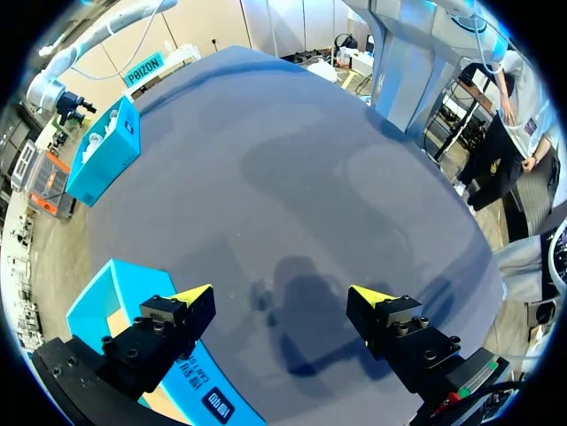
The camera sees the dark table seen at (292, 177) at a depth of 36 cm.
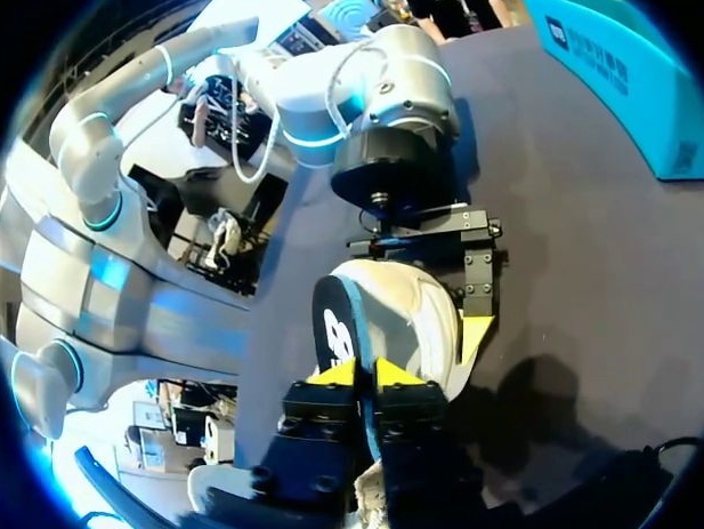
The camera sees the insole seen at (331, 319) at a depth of 12 cm.
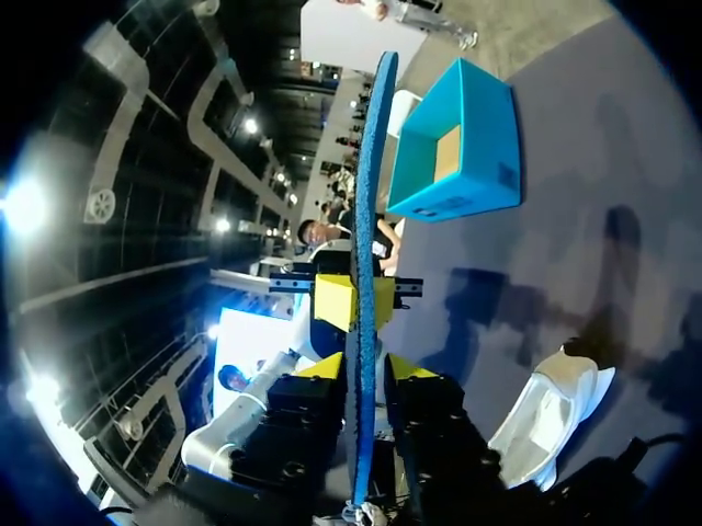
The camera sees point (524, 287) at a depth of 31 cm.
